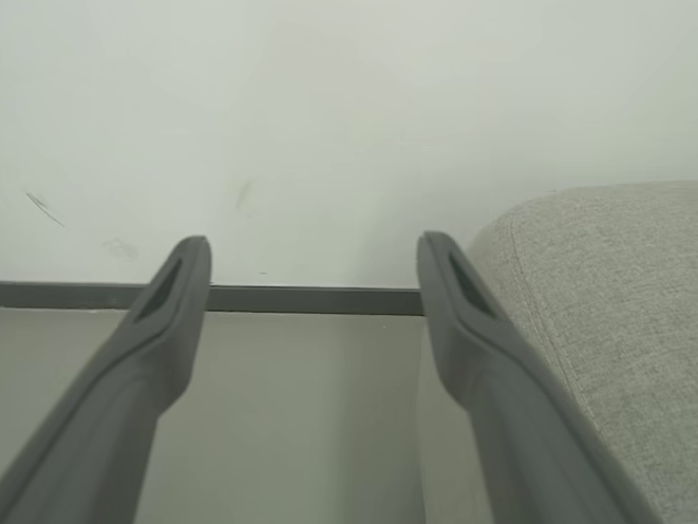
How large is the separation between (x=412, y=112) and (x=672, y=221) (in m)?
0.300

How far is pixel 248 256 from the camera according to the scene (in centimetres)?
66.3

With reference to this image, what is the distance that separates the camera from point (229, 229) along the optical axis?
0.638m

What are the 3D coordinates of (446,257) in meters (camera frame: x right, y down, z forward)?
(0.018, -0.001, 0.103)

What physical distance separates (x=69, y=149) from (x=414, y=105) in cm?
38.8

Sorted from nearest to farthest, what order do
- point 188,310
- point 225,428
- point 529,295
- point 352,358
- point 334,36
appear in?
point 188,310
point 529,295
point 334,36
point 225,428
point 352,358

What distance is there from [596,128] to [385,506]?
1.429ft

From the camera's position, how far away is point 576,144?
0.575m

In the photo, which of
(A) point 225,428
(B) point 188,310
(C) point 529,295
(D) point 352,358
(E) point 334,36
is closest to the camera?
(B) point 188,310

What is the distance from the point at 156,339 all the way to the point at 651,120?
0.606m

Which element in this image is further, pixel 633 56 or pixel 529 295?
pixel 633 56

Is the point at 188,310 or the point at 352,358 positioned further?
the point at 352,358

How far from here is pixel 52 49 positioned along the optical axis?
1.614 ft

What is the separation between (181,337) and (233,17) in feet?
1.558

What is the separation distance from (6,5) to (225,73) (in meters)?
0.225

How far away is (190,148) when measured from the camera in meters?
0.566

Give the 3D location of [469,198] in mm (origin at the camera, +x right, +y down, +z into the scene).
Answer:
(135, -73, 615)

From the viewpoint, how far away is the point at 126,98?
20.79 inches

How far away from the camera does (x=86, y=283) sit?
0.690m

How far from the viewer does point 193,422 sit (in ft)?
1.924

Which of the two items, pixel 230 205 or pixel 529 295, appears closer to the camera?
pixel 529 295

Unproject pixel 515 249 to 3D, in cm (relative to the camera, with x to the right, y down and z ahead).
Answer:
(9.7, -0.8, 32.3)

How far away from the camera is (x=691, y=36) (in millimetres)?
505
